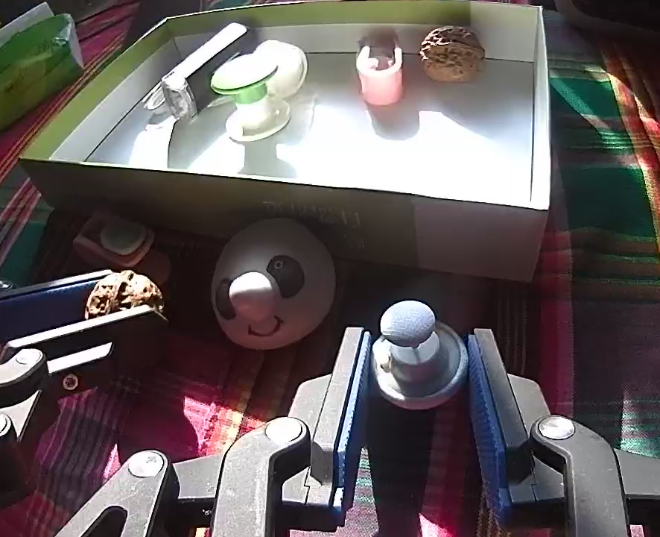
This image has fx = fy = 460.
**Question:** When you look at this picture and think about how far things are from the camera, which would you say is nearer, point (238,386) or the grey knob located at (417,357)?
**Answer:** the grey knob located at (417,357)

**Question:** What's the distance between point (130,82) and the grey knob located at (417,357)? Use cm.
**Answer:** roughly 25.3 centimeters

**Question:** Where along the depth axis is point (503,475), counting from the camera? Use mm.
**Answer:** roughly 70 millimeters

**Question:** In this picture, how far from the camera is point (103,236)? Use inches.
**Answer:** roughly 6.5 inches

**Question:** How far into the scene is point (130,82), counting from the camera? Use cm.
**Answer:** roughly 25.7 centimeters

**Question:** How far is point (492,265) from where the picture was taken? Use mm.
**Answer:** roughly 138 millimeters

